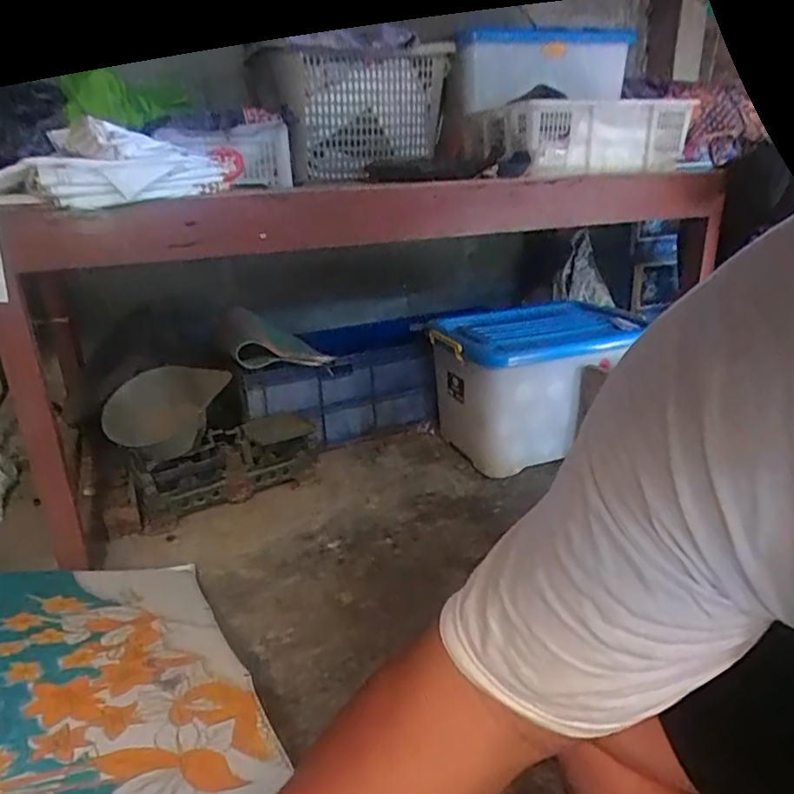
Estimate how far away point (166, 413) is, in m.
1.42
